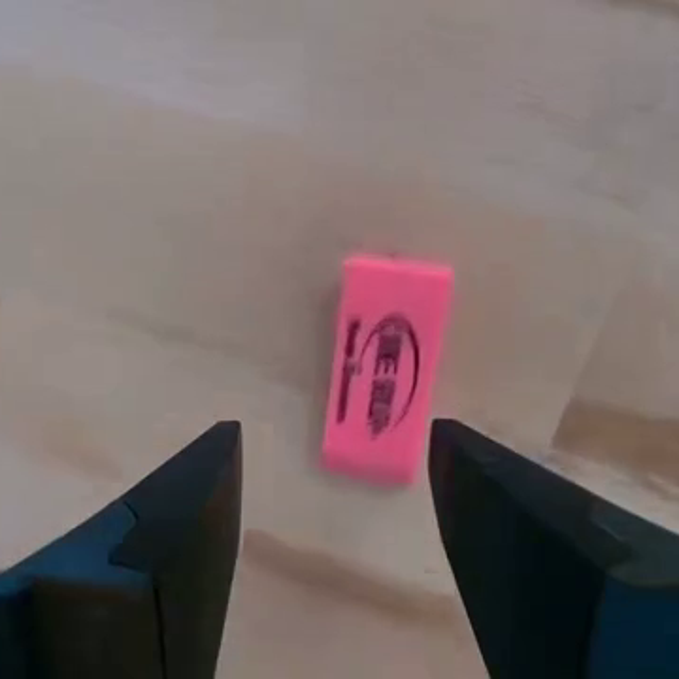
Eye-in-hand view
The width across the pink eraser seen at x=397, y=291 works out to 2.1 cm.
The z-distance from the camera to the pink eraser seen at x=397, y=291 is 12.3 cm.
